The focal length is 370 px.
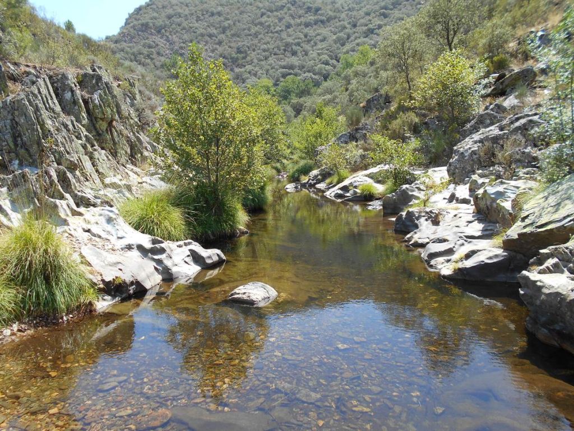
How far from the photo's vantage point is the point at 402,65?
38812 mm

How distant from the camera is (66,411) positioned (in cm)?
510

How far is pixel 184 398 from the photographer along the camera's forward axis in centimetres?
547

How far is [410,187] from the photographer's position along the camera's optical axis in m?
21.5

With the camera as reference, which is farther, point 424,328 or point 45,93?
point 45,93

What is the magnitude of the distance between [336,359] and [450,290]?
4.55 m

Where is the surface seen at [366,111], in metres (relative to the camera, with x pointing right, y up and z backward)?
(10.64, 13.94, -49.03)

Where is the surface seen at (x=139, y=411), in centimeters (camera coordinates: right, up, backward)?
(-208, -276, -516)

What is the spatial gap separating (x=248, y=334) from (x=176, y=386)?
1.97 metres

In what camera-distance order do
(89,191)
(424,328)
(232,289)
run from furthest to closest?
(89,191)
(232,289)
(424,328)

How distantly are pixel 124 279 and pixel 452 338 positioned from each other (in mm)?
7874

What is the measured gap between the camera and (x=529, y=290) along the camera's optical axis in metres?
6.66

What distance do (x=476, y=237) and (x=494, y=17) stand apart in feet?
105

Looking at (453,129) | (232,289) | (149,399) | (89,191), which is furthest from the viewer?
(453,129)

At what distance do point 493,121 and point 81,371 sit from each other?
24.8 m

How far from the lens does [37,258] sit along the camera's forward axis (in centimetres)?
776

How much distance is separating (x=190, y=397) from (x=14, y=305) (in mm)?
4610

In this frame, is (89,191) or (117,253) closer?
(117,253)

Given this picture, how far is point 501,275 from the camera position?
967 cm

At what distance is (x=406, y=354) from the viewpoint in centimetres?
663

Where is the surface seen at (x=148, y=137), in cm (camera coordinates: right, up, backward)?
(-1166, 652, -3072)

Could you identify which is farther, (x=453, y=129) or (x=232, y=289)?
(x=453, y=129)

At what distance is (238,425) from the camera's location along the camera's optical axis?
490 centimetres
